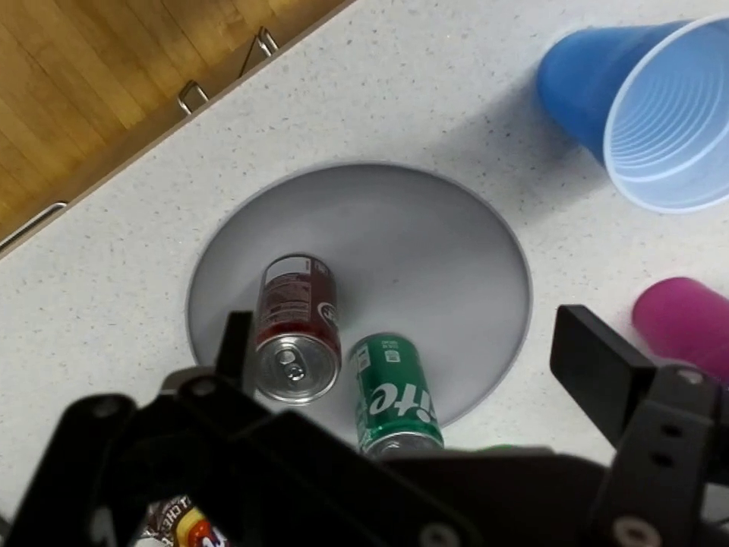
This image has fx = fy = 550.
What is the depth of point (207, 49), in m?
1.147
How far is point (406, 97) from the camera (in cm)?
36.0
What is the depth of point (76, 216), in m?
0.397
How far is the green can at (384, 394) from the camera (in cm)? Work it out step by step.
True size ≈ 4.8 cm
Opposite edges: (360, 398), (426, 388)
Apparent size = √((426 - 360)² + (398 - 388)²) = 67 px
Distance = focal length · true size / apparent size = 550 · 4.8 / 67 = 39.4 cm
